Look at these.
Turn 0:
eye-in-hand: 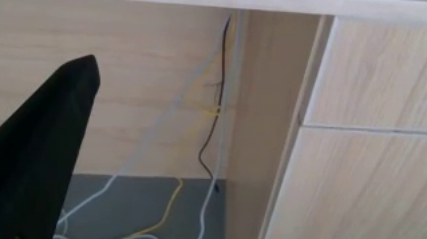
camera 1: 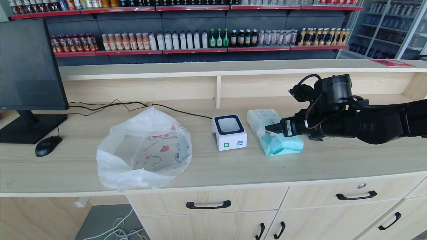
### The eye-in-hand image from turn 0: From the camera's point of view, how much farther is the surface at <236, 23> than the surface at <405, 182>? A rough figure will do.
around 365 mm

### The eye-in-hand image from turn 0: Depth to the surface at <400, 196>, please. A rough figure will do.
around 494 mm

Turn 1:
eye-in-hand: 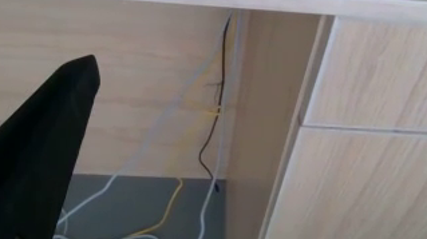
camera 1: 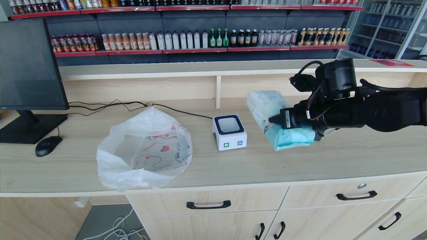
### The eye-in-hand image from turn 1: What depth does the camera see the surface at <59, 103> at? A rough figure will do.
around 105 mm

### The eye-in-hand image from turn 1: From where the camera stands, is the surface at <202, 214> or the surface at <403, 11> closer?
the surface at <403, 11>

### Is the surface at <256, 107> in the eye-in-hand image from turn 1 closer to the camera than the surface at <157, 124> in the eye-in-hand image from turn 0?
yes

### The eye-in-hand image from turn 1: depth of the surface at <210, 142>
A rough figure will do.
around 1118 mm

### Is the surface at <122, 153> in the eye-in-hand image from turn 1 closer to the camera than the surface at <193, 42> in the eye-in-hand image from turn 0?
no

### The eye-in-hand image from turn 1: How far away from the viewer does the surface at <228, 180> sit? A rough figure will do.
around 1143 mm

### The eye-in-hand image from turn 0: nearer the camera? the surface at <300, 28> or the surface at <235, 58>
the surface at <300, 28>

